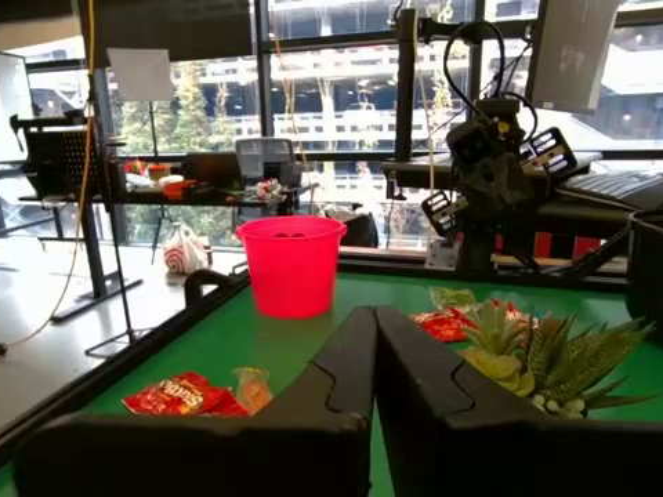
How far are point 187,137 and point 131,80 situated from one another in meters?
0.599

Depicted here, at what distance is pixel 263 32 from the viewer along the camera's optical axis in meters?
3.437

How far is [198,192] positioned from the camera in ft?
7.138

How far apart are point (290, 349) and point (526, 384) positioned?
27.8 cm

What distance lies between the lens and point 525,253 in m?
1.086

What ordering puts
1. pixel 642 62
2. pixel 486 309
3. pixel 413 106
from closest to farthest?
1. pixel 486 309
2. pixel 413 106
3. pixel 642 62

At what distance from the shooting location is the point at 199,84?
11.737ft

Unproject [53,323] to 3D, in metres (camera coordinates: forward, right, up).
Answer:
(2.587, -1.658, -0.449)

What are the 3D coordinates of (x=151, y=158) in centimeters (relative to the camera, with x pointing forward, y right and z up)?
(370.2, -151.5, 75.9)

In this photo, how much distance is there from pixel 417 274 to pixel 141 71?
3.290 m

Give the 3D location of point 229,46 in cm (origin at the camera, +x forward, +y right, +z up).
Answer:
(343.0, -78.6, 156.2)

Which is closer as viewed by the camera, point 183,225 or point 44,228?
point 183,225

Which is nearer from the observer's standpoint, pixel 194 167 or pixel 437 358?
pixel 437 358

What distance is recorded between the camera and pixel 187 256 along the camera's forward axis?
340.8 cm

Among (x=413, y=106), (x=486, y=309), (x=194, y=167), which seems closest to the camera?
(x=486, y=309)

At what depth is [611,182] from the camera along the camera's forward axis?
1.096m

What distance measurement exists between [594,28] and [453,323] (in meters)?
0.904

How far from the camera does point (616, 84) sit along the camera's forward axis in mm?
3115

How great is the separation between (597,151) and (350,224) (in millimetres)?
1844

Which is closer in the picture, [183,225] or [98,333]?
[98,333]

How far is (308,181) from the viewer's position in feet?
9.078

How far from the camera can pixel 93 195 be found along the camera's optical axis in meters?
2.257

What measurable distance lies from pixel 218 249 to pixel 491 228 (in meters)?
3.281
